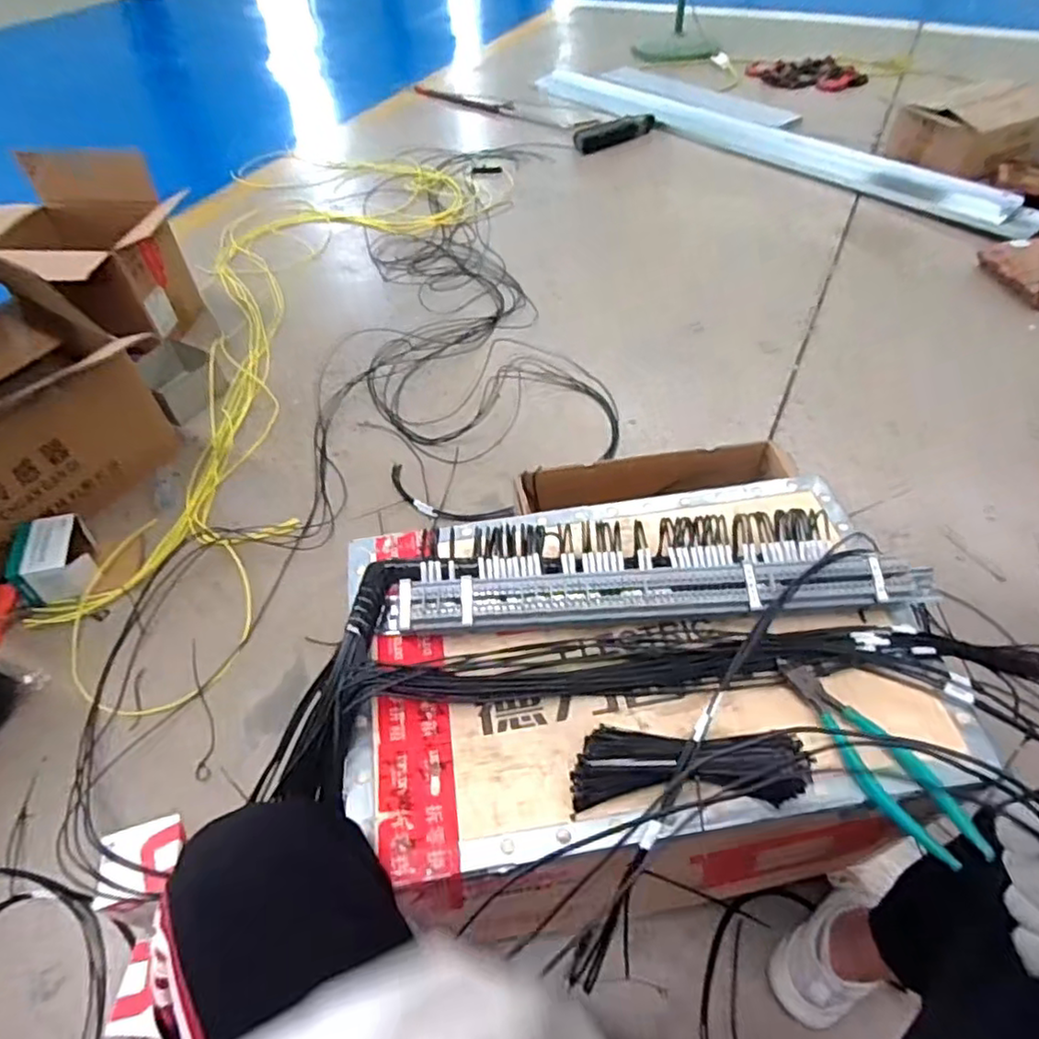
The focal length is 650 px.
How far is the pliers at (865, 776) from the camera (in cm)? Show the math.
Edges: (792, 666), (985, 858)
Actual size parallel to the image plane ≈ 20.9 cm
Size in pixels = √((985 - 792)² + (858 - 666)²) = 272 px
Depth = focal length · actual size / size in pixels = 650 · 20.9 / 272 = 49.9 cm
